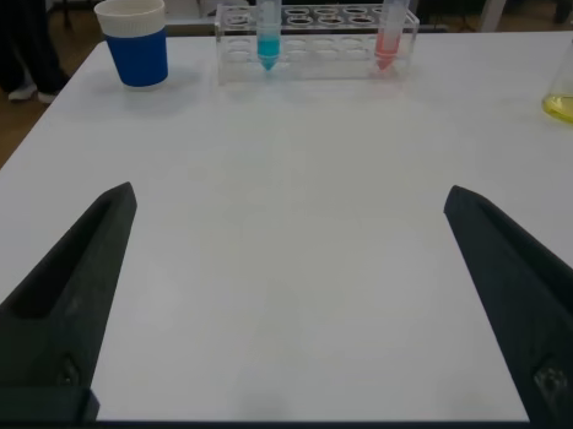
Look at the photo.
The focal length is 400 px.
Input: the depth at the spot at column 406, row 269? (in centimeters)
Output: 29.0
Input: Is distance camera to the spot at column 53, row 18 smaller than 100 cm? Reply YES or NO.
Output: NO.
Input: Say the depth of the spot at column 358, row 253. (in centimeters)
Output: 29.9
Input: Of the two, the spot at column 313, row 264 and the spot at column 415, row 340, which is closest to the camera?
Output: spot at column 415, row 340
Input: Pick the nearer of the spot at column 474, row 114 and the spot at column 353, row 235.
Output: spot at column 353, row 235
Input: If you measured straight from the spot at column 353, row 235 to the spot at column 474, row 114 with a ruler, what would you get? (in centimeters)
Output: 24.9
